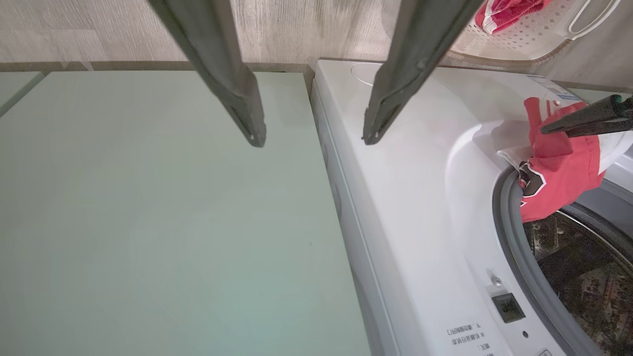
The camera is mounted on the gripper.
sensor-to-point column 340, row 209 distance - 25.7 centimeters
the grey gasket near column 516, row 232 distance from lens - 26.6 centimeters
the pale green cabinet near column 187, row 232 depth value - 21.2 centimeters
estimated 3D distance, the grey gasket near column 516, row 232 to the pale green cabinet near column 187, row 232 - 34.4 centimeters
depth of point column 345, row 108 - 36.9 centimeters
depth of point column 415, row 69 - 6.8 centimeters
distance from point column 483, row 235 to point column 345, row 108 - 24.4 centimeters
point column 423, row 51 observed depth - 6.2 centimeters
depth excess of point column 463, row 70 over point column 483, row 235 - 27.4 centimeters
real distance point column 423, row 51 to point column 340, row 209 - 20.6 centimeters
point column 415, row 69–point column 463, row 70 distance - 59.2 centimeters
